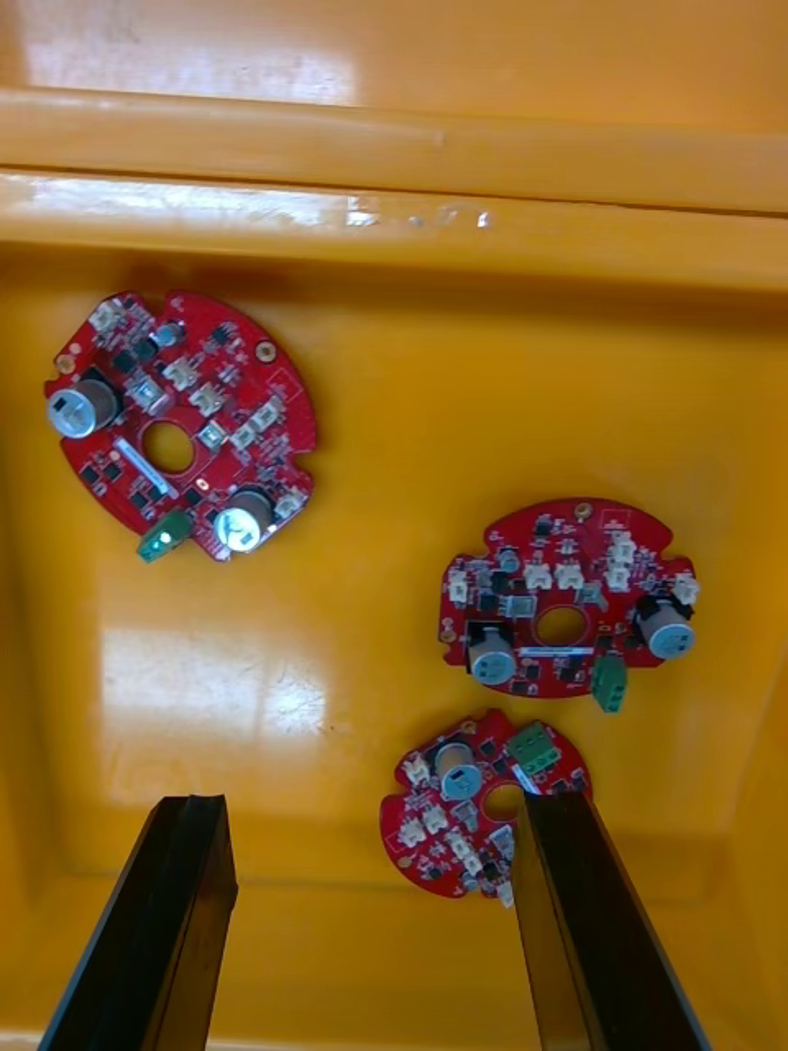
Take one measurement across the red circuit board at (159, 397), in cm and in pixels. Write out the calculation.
Actual size ≈ 9.1 cm
Opposite edges: (77, 330), (298, 512)
Apparent size = √((298 − 77)² + (512 − 330)²) = 286 px
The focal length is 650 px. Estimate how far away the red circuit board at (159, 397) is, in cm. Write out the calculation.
Depth = focal length × actual size / apparent size = 650 × 9.1 / 286 = 20.7 cm
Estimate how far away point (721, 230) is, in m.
0.14
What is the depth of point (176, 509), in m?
0.23
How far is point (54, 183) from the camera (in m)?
0.14
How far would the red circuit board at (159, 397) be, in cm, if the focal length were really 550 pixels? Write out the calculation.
Depth = focal length × actual size / apparent size = 550 × 9.1 / 286 = 17.5 cm
